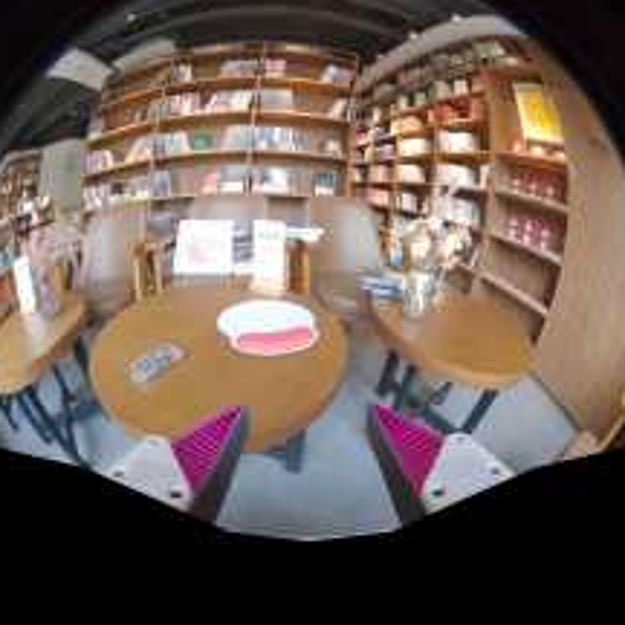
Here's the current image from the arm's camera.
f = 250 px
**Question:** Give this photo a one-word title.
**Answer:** Library

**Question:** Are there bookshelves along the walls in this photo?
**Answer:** Yes, tall wooden shelves filled with books line the walls.

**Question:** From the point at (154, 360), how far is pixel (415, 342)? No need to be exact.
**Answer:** 57 centimetres.

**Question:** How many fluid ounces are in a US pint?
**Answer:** There are 16 US fluid ounces in a US pint.

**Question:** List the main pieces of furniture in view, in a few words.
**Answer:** Round wooden tables, padded chairs, shelves

